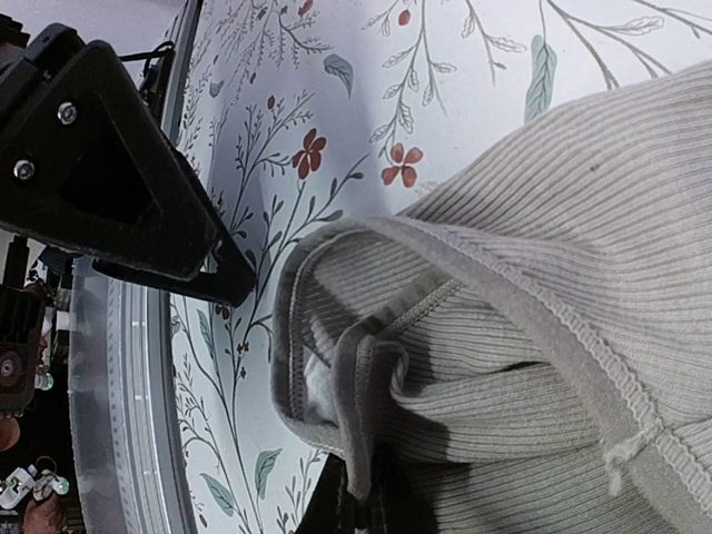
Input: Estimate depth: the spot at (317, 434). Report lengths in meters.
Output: ~0.087 meters
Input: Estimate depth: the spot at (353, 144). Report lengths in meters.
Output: ~0.126 meters
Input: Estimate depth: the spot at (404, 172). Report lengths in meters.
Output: ~0.109 meters
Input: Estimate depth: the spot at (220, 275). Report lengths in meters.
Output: ~0.139 meters
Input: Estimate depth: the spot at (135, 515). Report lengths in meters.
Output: ~0.231 meters
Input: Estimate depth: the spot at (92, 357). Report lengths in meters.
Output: ~0.368 meters
